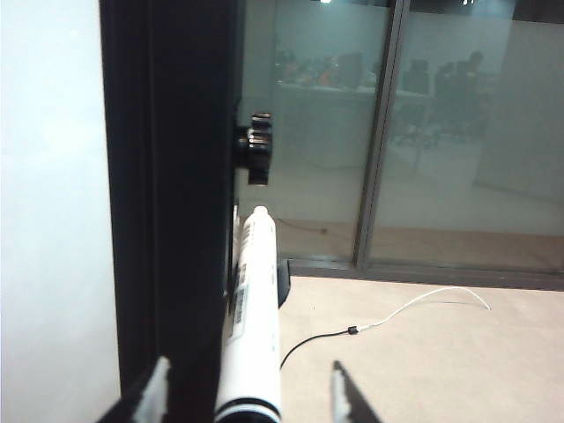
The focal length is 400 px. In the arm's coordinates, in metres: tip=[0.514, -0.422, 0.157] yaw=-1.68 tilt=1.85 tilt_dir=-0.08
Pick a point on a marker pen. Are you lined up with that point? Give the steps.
Marker pen: at (250, 317)
Spot straight below the gripper: (249, 369)
Offset right in the picture ≈ -0.002 m
Offset up in the picture ≈ 0.020 m
Picture right, in the arm's axes = (cos(yaw), sin(yaw)) = (cos(-1.68), sin(-1.68)) = (-0.109, -0.994)
Picture up, in the arm's axes = (-sin(yaw), cos(yaw)) = (0.994, -0.109)
Move = offset right × picture right + offset up × picture up = -0.002 × (-0.109, -0.994) + 0.020 × (0.994, -0.109) = (0.020, 0.000) m
New position = tip + move = (0.514, -0.422) + (0.020, 0.000) = (0.534, -0.422) m
Distance to move = √(0.020² + 0.000²) = 0.02000 m
Lined up (within 0.02 m)? 0.02000 ≥ 0.02, so no
